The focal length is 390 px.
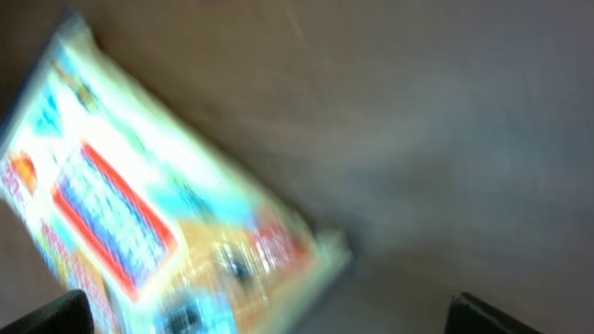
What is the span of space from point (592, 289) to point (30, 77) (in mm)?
350

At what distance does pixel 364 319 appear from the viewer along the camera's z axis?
18.8 cm

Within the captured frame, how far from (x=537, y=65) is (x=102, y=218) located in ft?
0.730

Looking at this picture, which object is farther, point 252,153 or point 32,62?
point 32,62

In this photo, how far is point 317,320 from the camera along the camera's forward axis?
19.5 cm

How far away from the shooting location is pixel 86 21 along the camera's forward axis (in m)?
0.254

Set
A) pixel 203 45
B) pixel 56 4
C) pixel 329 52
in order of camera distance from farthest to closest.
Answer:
pixel 56 4
pixel 203 45
pixel 329 52

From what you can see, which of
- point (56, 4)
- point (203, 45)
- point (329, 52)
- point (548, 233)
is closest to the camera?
point (548, 233)

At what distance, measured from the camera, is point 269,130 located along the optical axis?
209mm

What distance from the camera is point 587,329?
0.163 meters

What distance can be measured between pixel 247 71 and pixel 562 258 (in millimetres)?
172

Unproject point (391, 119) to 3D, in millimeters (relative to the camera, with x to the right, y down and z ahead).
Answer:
(45, -23, 191)

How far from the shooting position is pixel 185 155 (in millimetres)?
195

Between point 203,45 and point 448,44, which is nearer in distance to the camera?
point 448,44

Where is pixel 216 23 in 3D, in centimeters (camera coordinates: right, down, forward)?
(-4.7, -8.4, 22.3)

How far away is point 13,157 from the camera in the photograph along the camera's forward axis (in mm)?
223

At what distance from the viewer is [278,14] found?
212 millimetres

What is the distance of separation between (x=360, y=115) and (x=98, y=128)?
0.469 feet

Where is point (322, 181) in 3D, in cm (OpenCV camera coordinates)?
(1.3, 0.7, 19.9)

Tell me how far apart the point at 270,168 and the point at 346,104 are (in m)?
0.052

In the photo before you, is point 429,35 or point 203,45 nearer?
point 429,35

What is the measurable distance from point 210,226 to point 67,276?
9.8cm

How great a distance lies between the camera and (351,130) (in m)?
0.196
